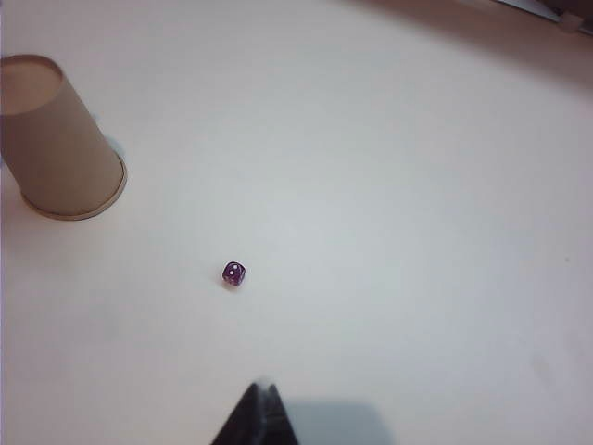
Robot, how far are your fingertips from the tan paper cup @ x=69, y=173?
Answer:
It's 0.25 metres.
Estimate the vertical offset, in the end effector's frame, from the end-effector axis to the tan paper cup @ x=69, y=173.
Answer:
It's 0.04 metres down in the gripper's frame.
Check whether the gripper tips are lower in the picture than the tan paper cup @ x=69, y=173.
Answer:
Yes.
